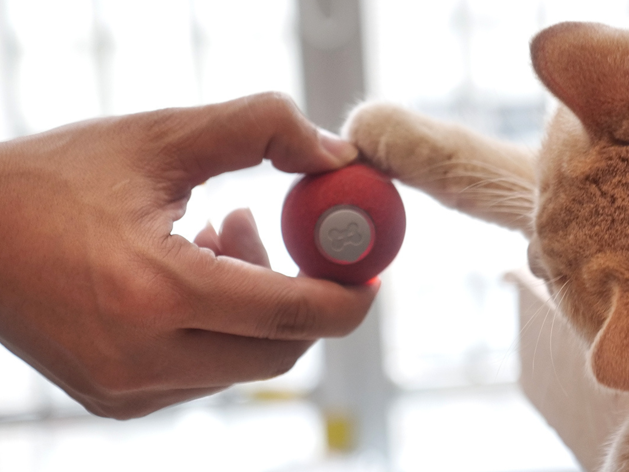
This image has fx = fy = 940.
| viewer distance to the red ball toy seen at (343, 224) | 31 cm |
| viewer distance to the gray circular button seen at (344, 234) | 31 cm |
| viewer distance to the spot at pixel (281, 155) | 32 cm |
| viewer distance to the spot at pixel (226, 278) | 30 cm |
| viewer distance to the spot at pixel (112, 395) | 31 cm |
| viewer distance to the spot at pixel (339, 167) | 33 cm |
